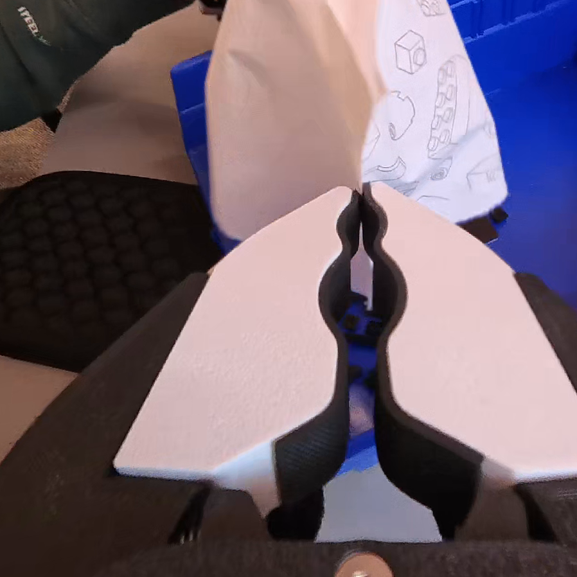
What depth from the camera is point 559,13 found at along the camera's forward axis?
0.300 m

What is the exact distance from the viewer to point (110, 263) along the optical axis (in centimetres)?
32.8

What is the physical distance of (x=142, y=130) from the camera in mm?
403

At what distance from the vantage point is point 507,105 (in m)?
0.331

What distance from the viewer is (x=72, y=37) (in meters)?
0.355

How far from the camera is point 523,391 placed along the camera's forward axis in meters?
0.072

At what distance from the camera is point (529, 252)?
28.0 cm

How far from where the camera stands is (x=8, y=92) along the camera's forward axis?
379 millimetres

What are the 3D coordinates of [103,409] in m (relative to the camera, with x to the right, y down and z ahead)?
(-0.024, 0.015, 0.078)

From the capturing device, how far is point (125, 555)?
0.206 feet

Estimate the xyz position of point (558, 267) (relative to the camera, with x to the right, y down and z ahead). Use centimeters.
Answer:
(15.2, -1.3, 27.2)

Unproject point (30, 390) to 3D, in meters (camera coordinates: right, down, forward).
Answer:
(-0.139, 0.052, 0.322)
